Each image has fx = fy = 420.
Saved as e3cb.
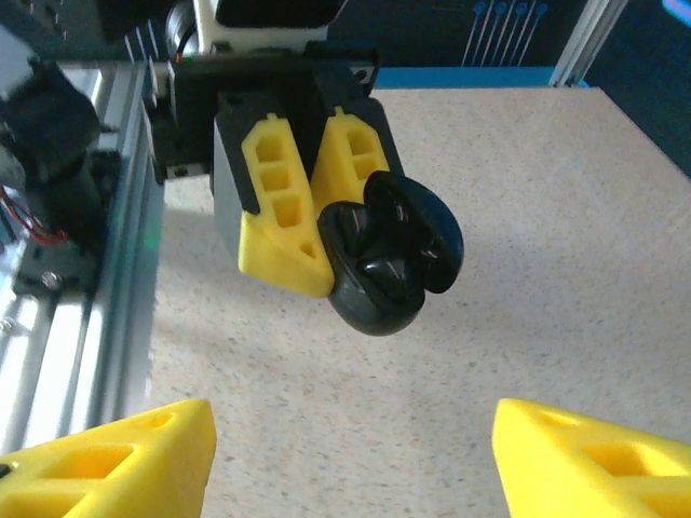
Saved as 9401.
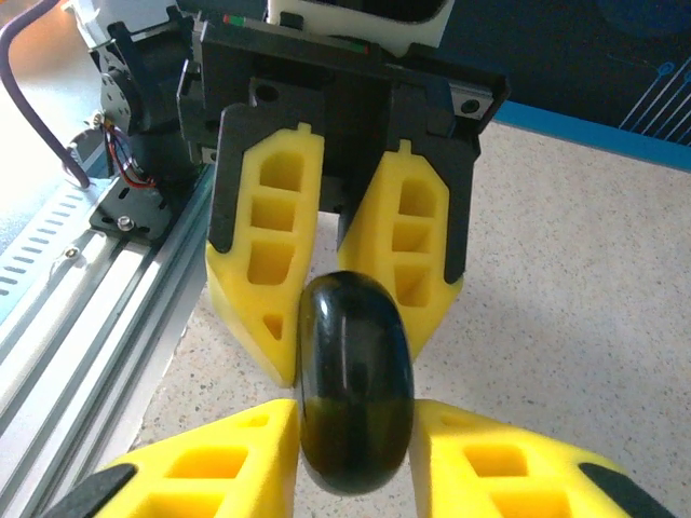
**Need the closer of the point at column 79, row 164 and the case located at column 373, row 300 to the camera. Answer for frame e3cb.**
the case located at column 373, row 300

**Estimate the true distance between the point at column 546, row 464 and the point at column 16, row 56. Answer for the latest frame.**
68.9 cm

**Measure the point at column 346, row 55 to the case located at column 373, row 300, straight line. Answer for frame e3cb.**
11.2 cm

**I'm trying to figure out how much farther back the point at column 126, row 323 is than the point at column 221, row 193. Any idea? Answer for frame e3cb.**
22.1 cm

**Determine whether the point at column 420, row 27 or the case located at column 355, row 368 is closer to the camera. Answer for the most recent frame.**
the case located at column 355, row 368

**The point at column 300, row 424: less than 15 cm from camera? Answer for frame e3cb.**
no

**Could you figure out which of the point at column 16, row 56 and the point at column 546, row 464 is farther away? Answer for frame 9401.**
the point at column 16, row 56

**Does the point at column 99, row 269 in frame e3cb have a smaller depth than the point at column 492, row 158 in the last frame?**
yes

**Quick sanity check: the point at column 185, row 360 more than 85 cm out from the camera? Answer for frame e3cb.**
no

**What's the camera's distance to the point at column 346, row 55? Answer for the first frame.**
18.2 cm

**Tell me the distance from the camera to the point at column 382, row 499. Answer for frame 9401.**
29.7 cm

